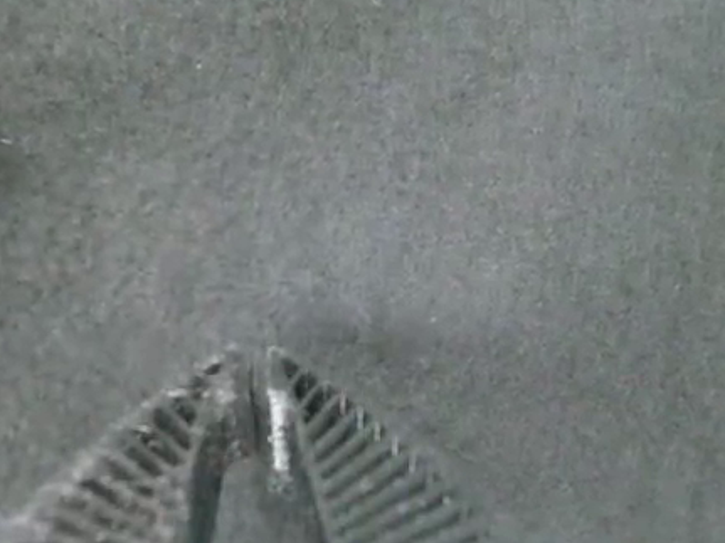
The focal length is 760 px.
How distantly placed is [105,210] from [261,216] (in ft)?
0.093

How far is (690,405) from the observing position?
15.5cm

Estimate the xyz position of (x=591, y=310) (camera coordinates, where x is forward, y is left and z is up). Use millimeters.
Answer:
(151, -44, -7)

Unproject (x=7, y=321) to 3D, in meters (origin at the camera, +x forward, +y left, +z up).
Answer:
(0.132, 0.063, -0.009)

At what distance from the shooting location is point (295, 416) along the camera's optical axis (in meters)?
0.113

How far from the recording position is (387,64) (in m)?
0.146

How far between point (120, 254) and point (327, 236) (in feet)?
0.125

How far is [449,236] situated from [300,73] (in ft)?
0.137

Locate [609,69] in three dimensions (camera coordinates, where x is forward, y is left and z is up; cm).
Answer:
(15.4, -4.8, 4.0)

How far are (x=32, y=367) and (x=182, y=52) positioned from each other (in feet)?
0.207

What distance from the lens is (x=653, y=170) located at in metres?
0.155

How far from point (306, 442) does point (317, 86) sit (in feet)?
0.226

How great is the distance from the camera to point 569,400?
15.0 cm

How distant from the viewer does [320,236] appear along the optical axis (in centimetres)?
14.2

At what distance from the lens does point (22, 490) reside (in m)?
0.131

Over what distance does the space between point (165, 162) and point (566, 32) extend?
0.081 metres

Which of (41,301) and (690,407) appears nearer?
(41,301)

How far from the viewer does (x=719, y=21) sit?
15.9cm

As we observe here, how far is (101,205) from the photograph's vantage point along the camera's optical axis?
13.6 cm

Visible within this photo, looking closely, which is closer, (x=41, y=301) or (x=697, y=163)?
(x=41, y=301)
